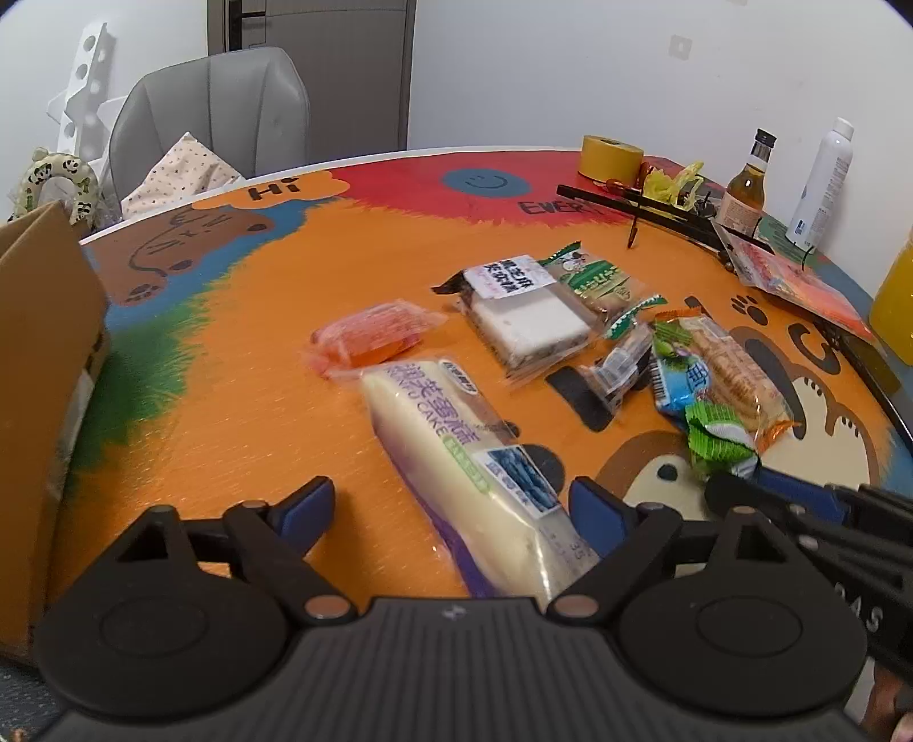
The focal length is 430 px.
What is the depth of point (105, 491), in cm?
14.4
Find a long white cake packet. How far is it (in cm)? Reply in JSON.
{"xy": [457, 457], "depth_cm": 13.6}
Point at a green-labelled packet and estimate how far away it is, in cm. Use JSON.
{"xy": [594, 280], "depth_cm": 25.0}
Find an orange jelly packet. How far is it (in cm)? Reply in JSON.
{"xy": [371, 337], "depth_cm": 20.4}
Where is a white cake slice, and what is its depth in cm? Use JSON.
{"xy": [525, 320], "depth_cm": 21.4}
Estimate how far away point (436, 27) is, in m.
1.263
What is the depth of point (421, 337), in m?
0.225
